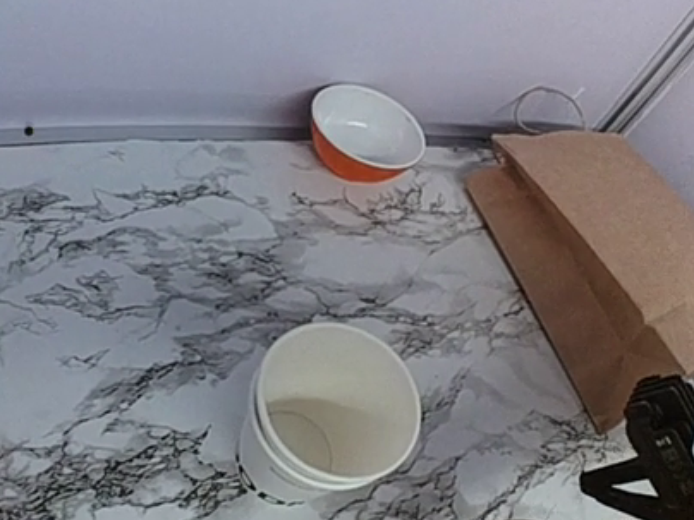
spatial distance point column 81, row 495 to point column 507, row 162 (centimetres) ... 51.4
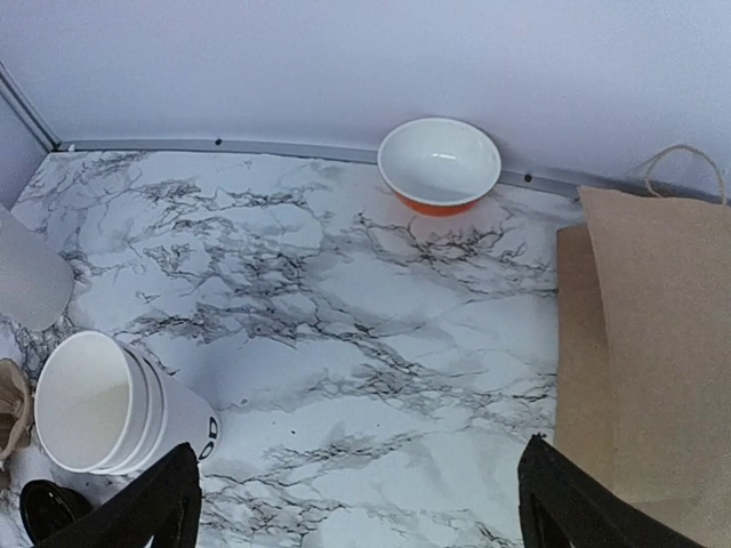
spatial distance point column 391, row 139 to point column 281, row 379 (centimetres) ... 25.1
